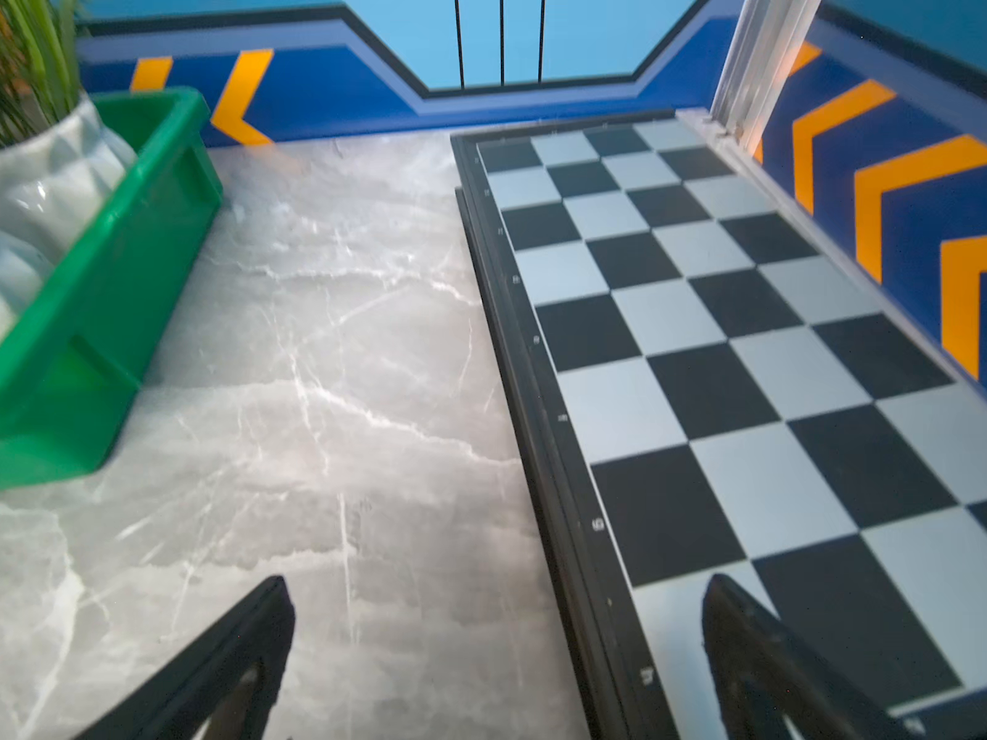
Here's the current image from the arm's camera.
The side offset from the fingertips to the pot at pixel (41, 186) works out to 21.0 cm to the left.
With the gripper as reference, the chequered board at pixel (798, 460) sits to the right.
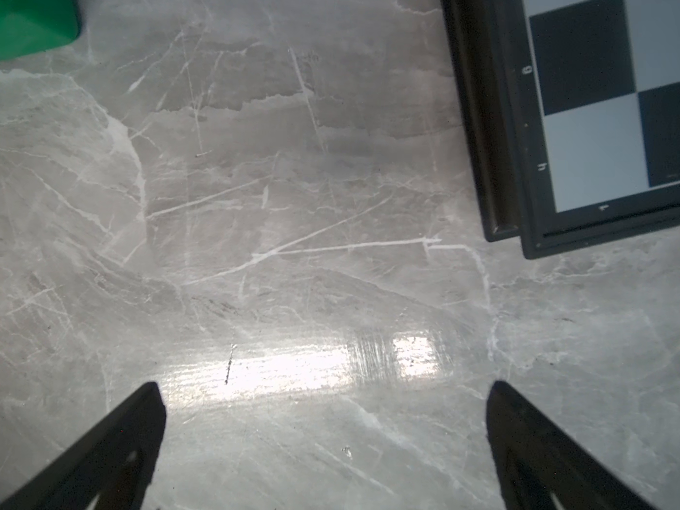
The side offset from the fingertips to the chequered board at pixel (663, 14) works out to 12.6 cm to the right.
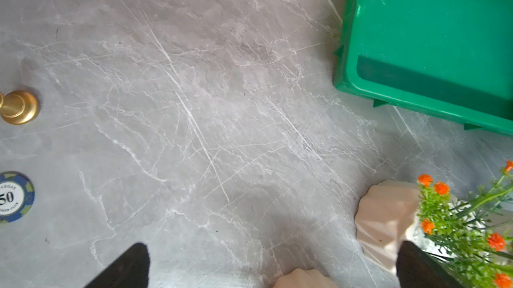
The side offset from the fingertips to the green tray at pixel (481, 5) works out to 28.9 cm to the right.
